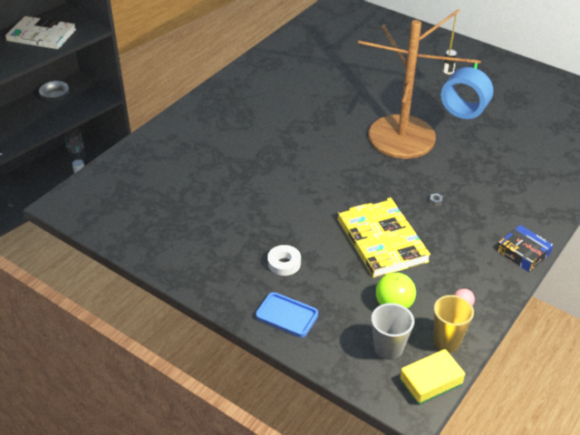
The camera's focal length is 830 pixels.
Operator: Which is more close to camera, the tray located at (286, 314) or the spot at (97, 170)?
Robot: The tray located at (286, 314).
Operator: Say the depth of the book located at (382, 237). I need it in cm. Roughly is fine.
Robot: Around 171 centimetres.
Operator: What depth does the camera see the spot at (44, 62) at? I need it in cm. Roughly is fine.
Robot: Around 269 centimetres.
